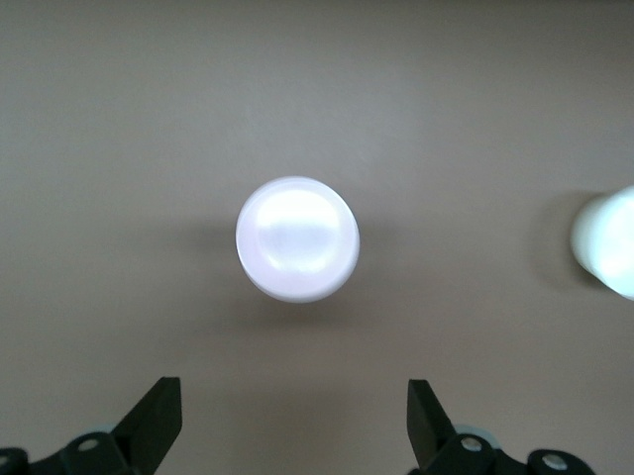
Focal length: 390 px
Quick one: the spot near <608, 243> or the spot at pixel <588, 397>, which is farther out from the camera? Answer in a sentence.
The spot at pixel <588, 397> lies farther out.

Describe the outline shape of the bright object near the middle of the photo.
Its outline is round, close to a circle.

Depth reading at the spot at pixel <469, 388> (inches)? Answer in a sentence.
The camera is 17.9 inches from the spot at pixel <469, 388>.

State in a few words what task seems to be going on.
Possibly approaching a bright white object

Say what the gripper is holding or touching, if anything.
The gripper doesn't appear to be holding or touching anything.

Please report the distance between the lens and the spot near <298, 239>. Use inches. Answer in a sentence.
It's roughly 16.3 inches from the lens.

